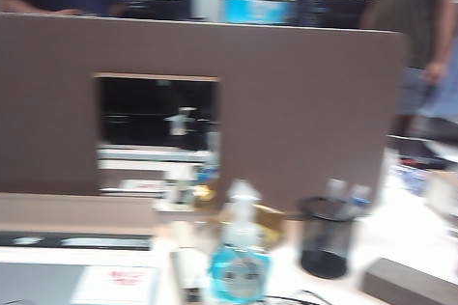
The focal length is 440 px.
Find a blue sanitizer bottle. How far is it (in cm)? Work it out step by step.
Pixel: (240, 263)
Endpoints: (233, 302), (253, 189)
Size in the image = sqrt((253 - 233)^2 + (302 - 189)^2) = 115 px
Real size ≈ 15.3 cm
Distance from the camera = focal length * real size / size in the image = 440 * 15.3 / 115 = 58.5 cm
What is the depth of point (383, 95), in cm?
74.3
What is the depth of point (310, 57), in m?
0.710
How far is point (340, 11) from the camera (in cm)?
300.1
